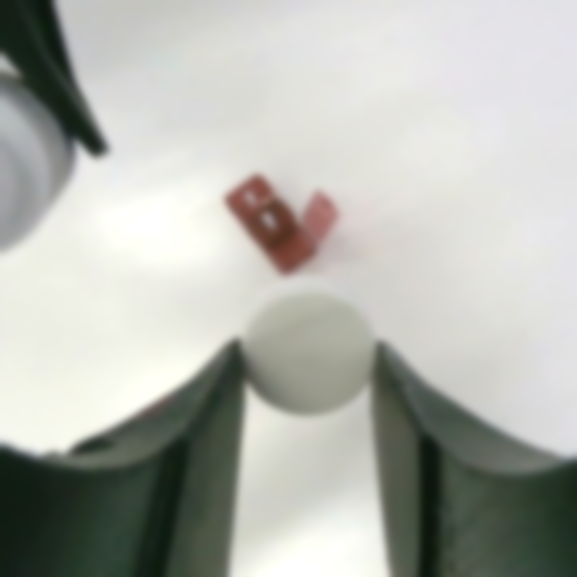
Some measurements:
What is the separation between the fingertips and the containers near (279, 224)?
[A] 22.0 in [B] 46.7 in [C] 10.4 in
C
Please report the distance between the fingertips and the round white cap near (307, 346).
0.7 in.
